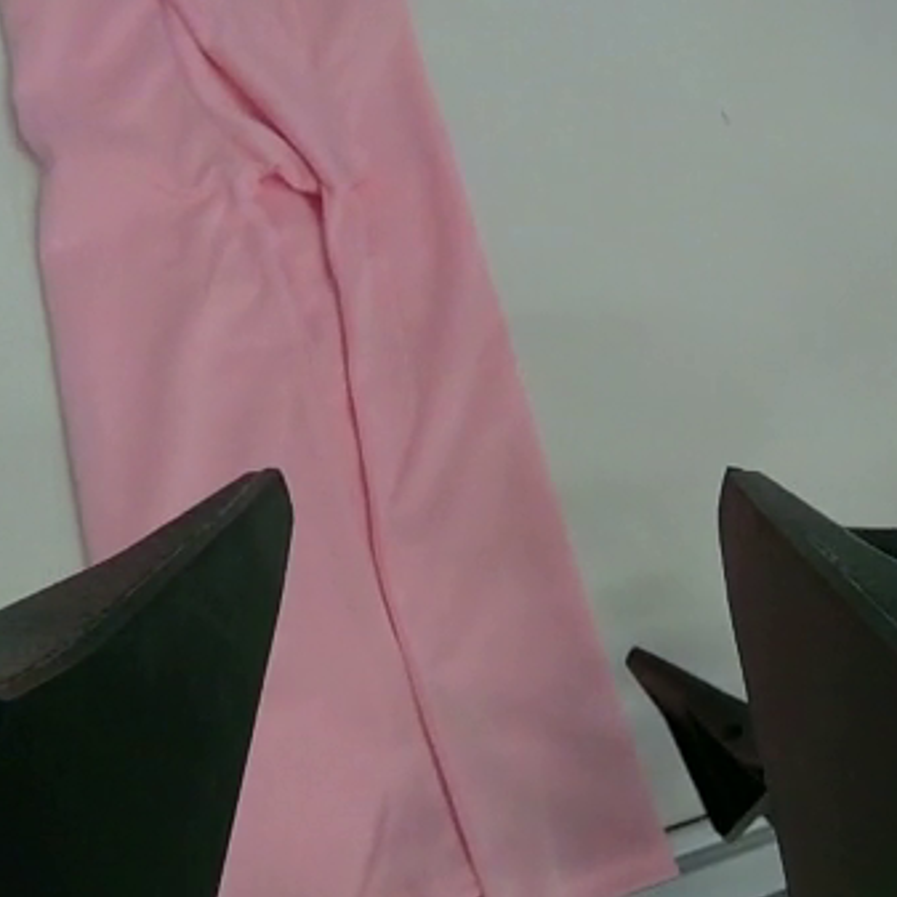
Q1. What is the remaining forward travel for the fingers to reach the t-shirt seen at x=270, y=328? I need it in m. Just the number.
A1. 0.253

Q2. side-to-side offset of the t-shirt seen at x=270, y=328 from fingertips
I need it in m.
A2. 0.116 to the left

